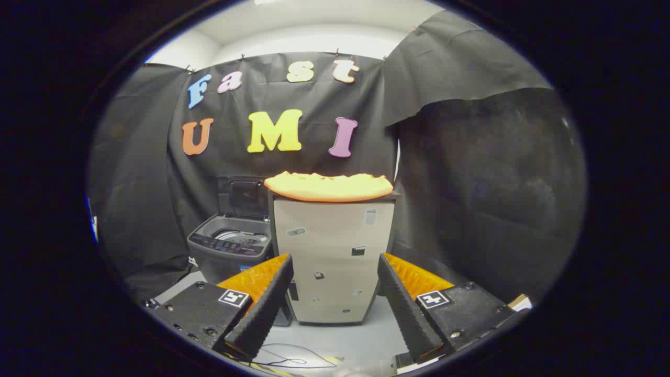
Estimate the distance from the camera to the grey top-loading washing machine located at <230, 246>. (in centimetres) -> 55.6
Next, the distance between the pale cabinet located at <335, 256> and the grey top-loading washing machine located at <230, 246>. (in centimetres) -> 42.1
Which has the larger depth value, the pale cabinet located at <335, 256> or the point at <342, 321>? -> point at <342, 321>
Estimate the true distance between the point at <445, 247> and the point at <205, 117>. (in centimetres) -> 175.4
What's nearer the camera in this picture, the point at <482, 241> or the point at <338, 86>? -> point at <482, 241>
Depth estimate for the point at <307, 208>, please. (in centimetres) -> 47.7
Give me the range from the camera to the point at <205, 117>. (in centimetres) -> 84.2
